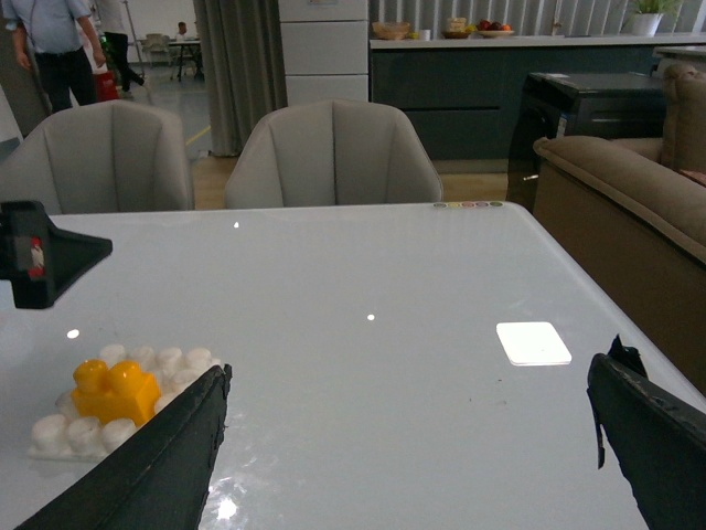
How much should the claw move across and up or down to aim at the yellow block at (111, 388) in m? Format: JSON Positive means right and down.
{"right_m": -0.221, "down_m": 0.211}
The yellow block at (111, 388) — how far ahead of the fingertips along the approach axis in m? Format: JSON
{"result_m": 0.203}
